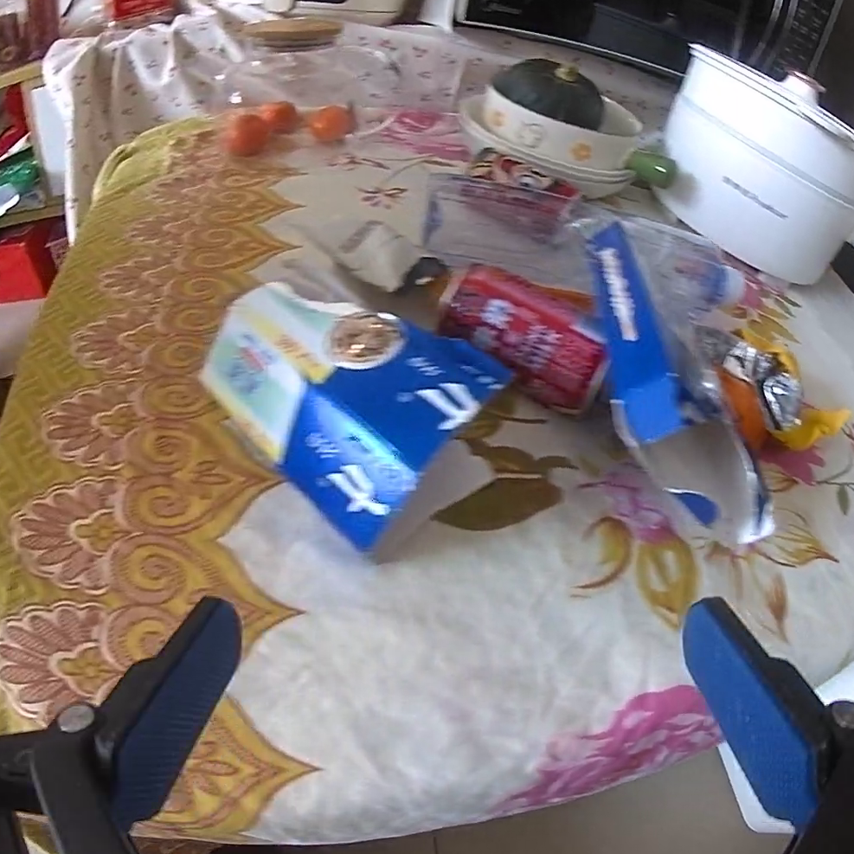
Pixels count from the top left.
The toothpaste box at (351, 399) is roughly 0.08 m across.
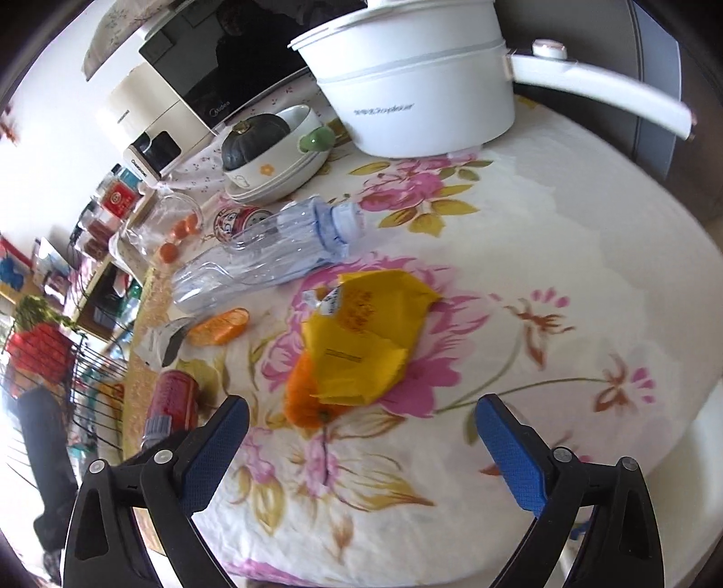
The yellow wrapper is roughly 0.06 m across.
